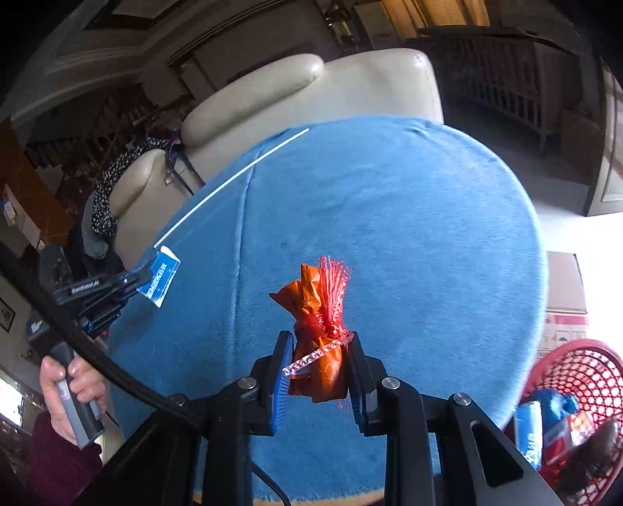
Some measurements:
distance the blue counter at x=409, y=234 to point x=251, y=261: 0.209 metres
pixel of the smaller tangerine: Smaller tangerine not visible
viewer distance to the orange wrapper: 0.106 metres
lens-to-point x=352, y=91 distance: 0.572 metres
